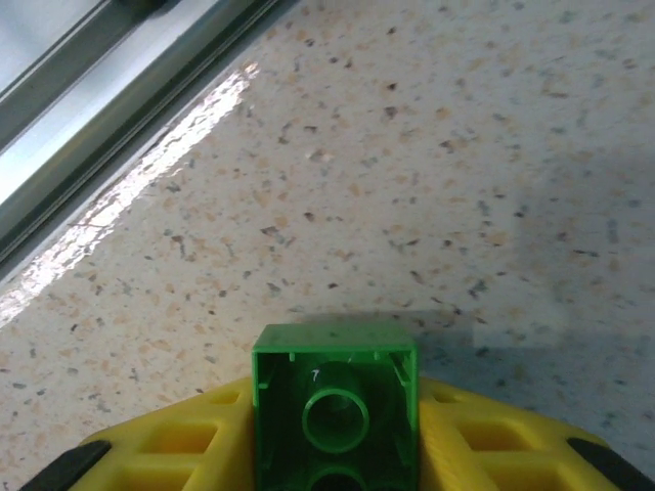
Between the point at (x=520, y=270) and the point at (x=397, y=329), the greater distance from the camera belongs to the point at (x=520, y=270).
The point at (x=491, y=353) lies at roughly 0.11 m from the camera.
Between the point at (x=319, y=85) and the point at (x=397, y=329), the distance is 0.06 m.
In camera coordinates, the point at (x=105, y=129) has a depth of 0.10 m.
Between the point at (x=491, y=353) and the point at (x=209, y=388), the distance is 0.08 m.
